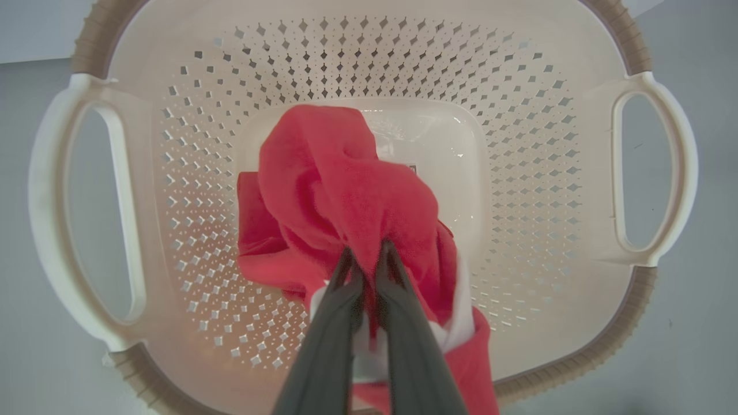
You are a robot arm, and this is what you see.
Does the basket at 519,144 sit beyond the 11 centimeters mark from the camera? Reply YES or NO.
YES.
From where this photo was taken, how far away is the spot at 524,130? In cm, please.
19.4 centimeters.
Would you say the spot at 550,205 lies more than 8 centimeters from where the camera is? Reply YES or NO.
YES.
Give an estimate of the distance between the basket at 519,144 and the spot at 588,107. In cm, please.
4.8 centimeters.
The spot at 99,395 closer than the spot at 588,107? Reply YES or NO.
NO.
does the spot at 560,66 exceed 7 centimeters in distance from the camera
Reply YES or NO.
YES.
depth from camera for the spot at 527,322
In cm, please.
16.9 centimeters.
